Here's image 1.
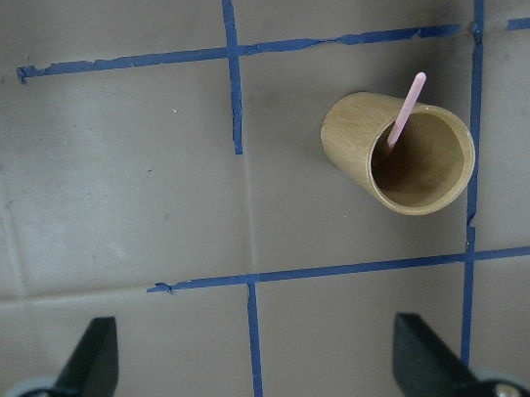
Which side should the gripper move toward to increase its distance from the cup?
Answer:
left
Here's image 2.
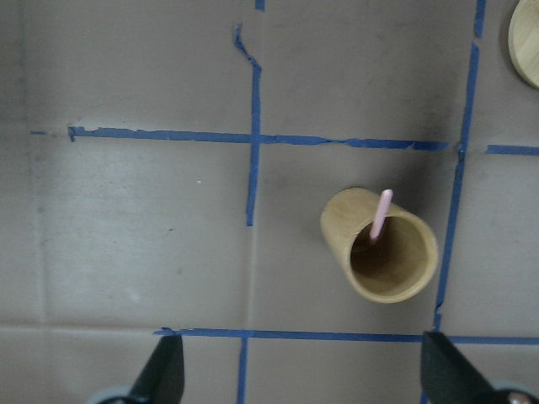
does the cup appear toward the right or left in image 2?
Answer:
right
